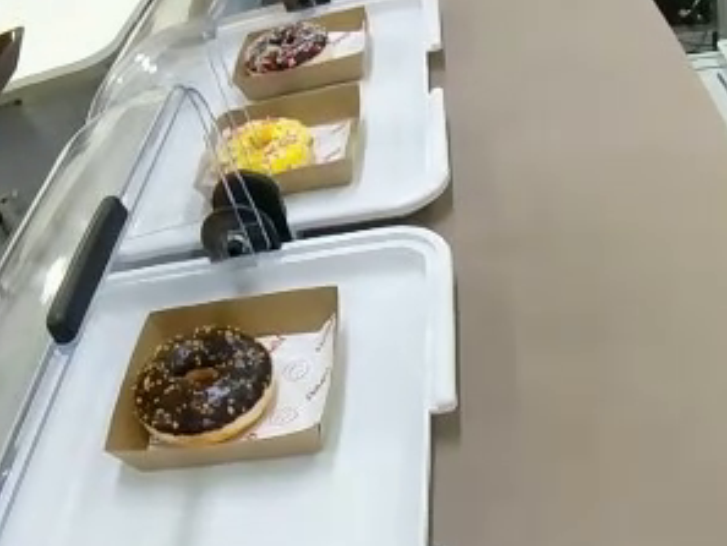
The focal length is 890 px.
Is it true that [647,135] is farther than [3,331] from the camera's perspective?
Yes

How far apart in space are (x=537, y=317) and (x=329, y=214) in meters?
0.187

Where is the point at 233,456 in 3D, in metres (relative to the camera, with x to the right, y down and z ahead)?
(-0.077, 0.109, 0.517)

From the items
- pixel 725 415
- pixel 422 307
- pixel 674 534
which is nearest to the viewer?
pixel 674 534

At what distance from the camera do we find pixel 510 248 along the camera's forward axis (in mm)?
640

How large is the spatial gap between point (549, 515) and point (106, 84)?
43.5cm

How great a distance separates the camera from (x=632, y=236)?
0.624 meters

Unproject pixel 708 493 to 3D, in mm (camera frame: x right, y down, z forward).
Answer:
(189, 115, 447)

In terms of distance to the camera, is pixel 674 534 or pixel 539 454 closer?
pixel 674 534

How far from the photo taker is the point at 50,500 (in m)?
0.533

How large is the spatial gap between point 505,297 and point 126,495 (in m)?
0.284

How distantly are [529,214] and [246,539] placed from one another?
0.332 metres

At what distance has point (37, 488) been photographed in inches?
21.45

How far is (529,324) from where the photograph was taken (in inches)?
22.75

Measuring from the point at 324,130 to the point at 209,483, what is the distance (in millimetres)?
402

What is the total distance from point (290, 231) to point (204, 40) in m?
0.157

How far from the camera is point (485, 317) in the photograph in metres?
0.589

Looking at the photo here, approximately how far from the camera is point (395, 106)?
2.698ft

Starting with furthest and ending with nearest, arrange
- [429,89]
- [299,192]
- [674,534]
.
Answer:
[429,89] > [299,192] > [674,534]

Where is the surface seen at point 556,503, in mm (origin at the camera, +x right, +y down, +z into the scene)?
(107, 123, 464)

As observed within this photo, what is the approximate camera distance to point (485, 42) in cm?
91.0

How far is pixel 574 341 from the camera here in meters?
0.557
